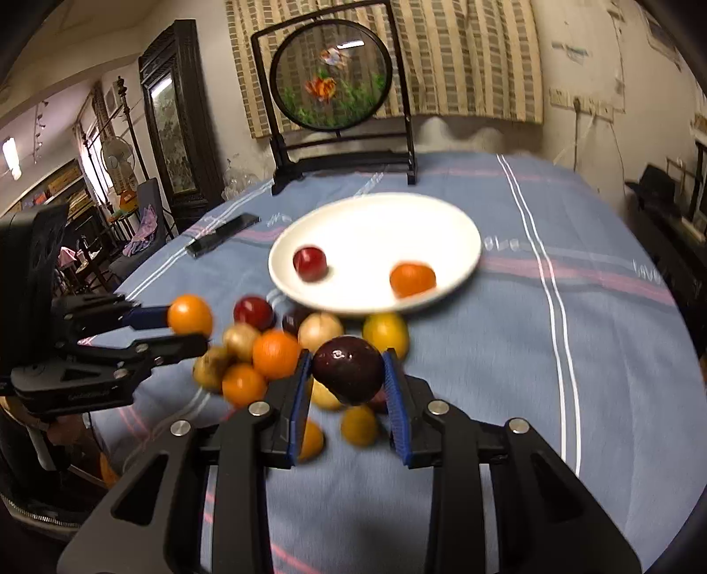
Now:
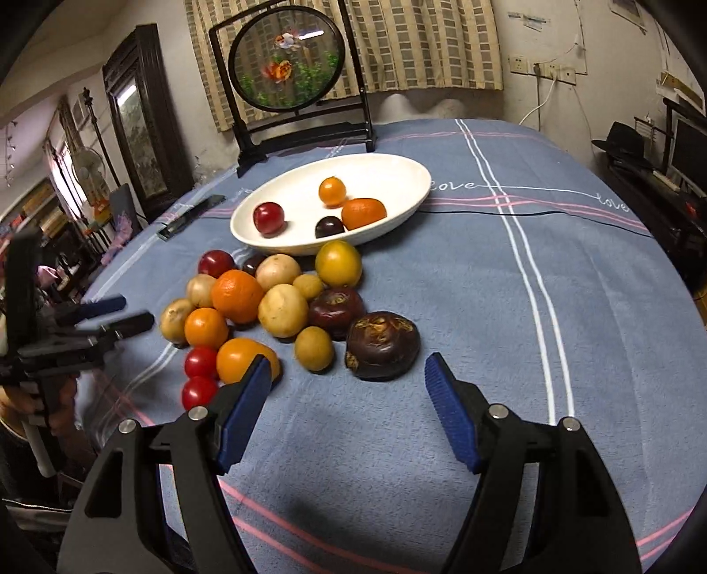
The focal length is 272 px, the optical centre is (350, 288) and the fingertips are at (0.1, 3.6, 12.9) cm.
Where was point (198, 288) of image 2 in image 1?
[236, 340]
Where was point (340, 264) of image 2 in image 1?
[389, 339]
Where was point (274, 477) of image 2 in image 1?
[317, 542]
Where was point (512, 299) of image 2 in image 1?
[545, 386]
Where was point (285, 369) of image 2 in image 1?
[328, 441]
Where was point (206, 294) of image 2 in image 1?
[245, 349]
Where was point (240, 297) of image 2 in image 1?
[284, 365]
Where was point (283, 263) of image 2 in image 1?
[328, 327]
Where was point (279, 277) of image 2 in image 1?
[323, 339]
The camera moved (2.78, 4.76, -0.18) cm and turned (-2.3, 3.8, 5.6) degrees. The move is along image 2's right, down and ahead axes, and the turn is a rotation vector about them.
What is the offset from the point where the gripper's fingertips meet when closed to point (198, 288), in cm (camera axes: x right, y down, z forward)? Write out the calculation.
In image 1: (236, 340)
Lens distortion: too large to triangulate
Estimated depth ≈ 21.8 cm
Right of the camera ≈ -13.7 cm
Down from the camera ≈ 0.0 cm
From the fingertips = (right, down, depth) - fingertips = (-13.7, 0.0, 21.8) - (0.1, 3.6, 12.9) = (-13.8, -3.6, 8.9) cm
If I closed now, would that point be between the fingertips? no
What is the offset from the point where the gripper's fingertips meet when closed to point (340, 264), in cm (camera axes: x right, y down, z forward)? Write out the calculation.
In image 1: (389, 339)
Lens distortion: small
With the camera's turn undone = (389, 339) rotated by (2.3, -3.8, -5.6) degrees = (375, 324)
Parallax in y = 324 - 264 = 60 px
Pixels from centre = 324 - 288 = 36 px
Depth = (focal length * move down - pixels from centre * move ahead) / parallax = (272 * 4.76 - 36 * (-0.18)) / 60 = (1294.72 - (-6.48)) / 60 = 1301.2 / 60 = 21.7 cm
Right of the camera = (x - centre x) * depth / focal length = (340 - 350) * 21.7 / 272 = -0.8 cm
Down from the camera = (y - centre y) * depth / focal length = (264 - 288) * 21.7 / 272 = -1.9 cm
From the fingertips = (right, down, depth) - fingertips = (-0.8, -1.9, 21.7) - (0.1, 3.6, 12.9) = (-0.9, -5.5, 8.8) cm
If I closed now, would that point be between the fingertips? no
